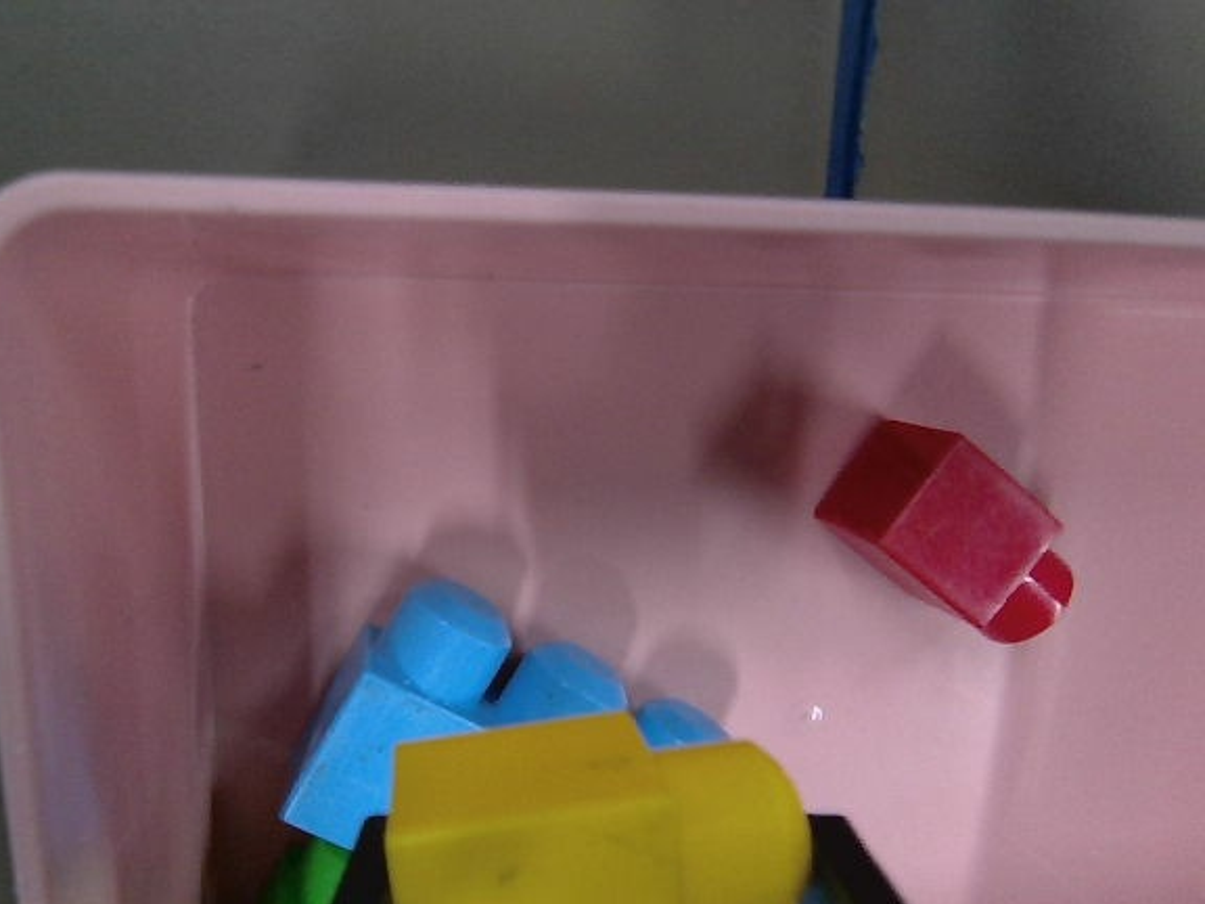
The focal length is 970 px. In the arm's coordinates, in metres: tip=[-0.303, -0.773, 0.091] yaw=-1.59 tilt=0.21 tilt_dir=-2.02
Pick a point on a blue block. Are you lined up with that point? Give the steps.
Blue block: pixel (668, 722)
Spot straight below the gripper: (616, 854)
Offset right in the picture: about 0.030 m
Offset up in the picture: about -0.007 m, after correcting for the viewing angle (in raw pixels, the point is above the landing spot)
Picture right, in the arm's axes = (cos(yaw), sin(yaw)) = (cos(-1.59), sin(-1.59)) = (-0.019, -1.000)
Picture up, in the arm's axes = (-sin(yaw), cos(yaw)) = (1.000, -0.019)
Move = offset right * picture right + offset up * picture up = 0.030 * (-0.019, -1.000) + (-0.007) * (1.000, -0.019) = (-0.008, -0.030) m
Goal = tip + move = (-0.303, -0.773) + (-0.008, -0.030) = (-0.311, -0.803) m
Distance to move = sqrt((-0.008)^2 + (-0.030)^2) = 0.031 m
Lined up (within 0.02 m)? 0.031 >= 0.02, so no
